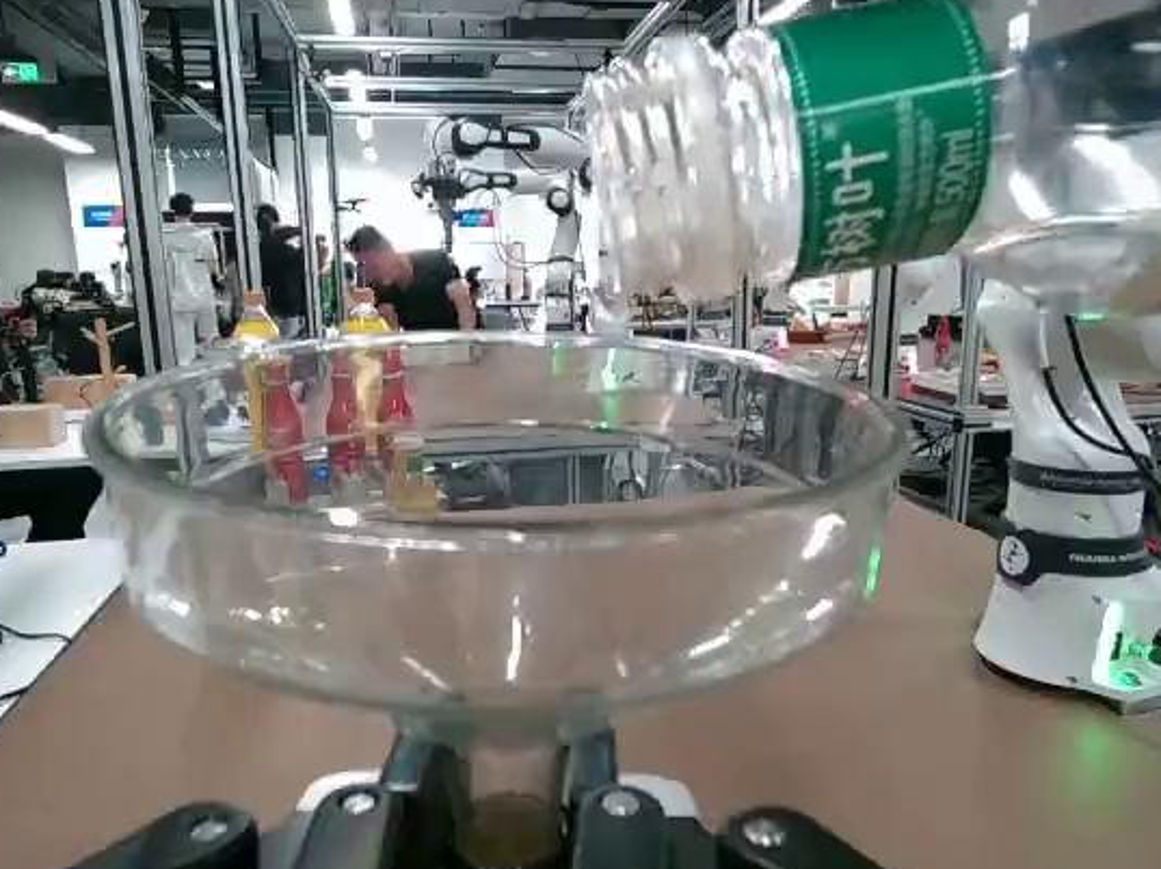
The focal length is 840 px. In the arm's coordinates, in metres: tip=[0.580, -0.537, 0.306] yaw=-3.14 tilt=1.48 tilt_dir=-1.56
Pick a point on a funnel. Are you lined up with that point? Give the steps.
Funnel: at (491, 617)
Spot straight below the gripper: below the picture
Gap right in the picture ≈ 0.003 m
Gap up in the picture ≈ -0.051 m (measured in the arm's xy plane; from this camera angle, the point appears above the landing spot)
Picture right, in the arm's axes = (cos(yaw), sin(yaw)) = (cos(-3.14), sin(-3.14)) = (-1.000, -0.002)
Picture up, in the arm's axes = (-sin(yaw), cos(yaw)) = (0.002, -1.000)
Move = gap right × picture right + gap up × picture up = 0.003 × (-1.000, -0.002) + (-0.051) × (0.002, -1.000) = (-0.003, 0.051) m
Goal = tip + move = (0.580, -0.537) + (-0.003, 0.051) = (0.577, -0.486) m
Distance to move = √((-0.003)² + 0.051²) = 0.051 m
Lined up (within 0.02 m)? 0.051 ≥ 0.02, so no
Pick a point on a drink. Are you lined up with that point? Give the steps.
Drink: at (891, 132)
Spot straight below the gripper: below the picture
Gap right in the picture ≈ 0.086 m
Gap up in the picture ≈ 0.061 m
Picture right, in the arm's axes = (cos(yaw), sin(yaw)) = (cos(-3.14), sin(-3.14)) = (-1.000, -0.002)
Picture up, in the arm's axes = (-sin(yaw), cos(yaw)) = (0.002, -1.000)
Move = gap right × picture right + gap up × picture up = 0.086 × (-1.000, -0.002) + 0.061 × (0.002, -1.000) = (-0.086, -0.061) m
Goal = tip + move = (0.580, -0.537) + (-0.086, -0.061) = (0.494, -0.598) m
Distance to move = √((-0.086)² + (-0.061)²) = 0.105 m
Lined up (within 0.02 m)? 0.105 ≥ 0.02, so no
